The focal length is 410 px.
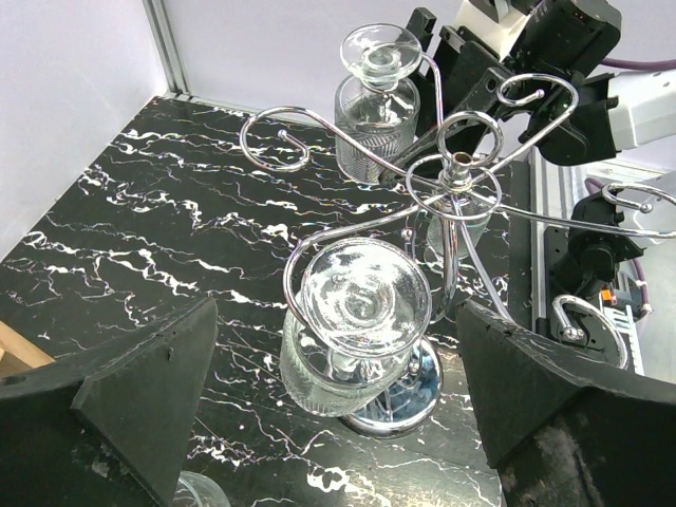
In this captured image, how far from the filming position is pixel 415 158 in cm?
31.2

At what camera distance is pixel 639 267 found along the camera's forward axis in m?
0.60

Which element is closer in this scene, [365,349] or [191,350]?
[191,350]

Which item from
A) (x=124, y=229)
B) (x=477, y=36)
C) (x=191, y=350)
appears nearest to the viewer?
(x=191, y=350)

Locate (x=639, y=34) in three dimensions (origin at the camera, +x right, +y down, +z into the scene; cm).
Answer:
(44.0, -32.7, 59.8)

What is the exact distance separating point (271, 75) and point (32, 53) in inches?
15.22

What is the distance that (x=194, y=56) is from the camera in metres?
0.81

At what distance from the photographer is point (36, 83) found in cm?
56.8

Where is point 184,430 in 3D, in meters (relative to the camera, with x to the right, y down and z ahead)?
(-0.045, 0.050, 0.118)

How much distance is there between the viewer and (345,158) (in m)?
0.33

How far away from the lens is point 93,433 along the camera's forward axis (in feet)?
0.24

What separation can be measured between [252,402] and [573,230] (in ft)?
1.45

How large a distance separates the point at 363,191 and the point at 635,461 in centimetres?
63.9

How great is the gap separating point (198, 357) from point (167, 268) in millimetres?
495

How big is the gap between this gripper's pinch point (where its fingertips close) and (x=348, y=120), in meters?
0.20

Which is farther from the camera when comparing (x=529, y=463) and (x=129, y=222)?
(x=129, y=222)

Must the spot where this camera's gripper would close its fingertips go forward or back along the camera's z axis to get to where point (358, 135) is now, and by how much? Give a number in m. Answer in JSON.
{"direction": "forward", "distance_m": 0.155}

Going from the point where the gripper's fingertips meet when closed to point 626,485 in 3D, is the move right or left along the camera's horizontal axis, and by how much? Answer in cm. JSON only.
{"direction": "right", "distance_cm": 4.7}

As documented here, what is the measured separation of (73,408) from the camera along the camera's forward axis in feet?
0.23

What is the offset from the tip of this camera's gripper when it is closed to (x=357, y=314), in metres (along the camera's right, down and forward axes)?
(0.010, 0.005, 0.029)

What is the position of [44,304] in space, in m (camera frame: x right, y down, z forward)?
(-0.391, 0.063, 0.541)

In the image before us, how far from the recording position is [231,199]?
2.178ft

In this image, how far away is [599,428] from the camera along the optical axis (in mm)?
68

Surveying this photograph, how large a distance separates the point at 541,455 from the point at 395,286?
0.337ft

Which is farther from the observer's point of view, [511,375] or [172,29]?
[172,29]

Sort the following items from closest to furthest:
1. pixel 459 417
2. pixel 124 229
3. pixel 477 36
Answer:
pixel 477 36
pixel 459 417
pixel 124 229

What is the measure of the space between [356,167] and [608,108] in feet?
0.63
